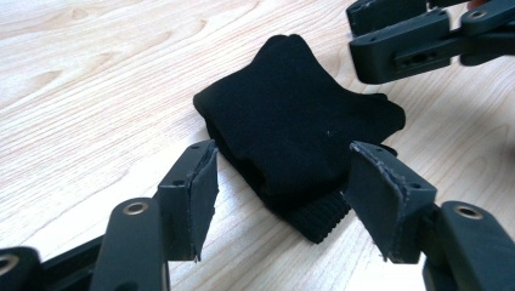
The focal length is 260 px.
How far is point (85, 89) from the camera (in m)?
0.17
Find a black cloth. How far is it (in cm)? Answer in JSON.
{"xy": [287, 119], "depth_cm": 13.5}
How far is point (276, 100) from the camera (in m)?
0.14
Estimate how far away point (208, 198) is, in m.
0.09
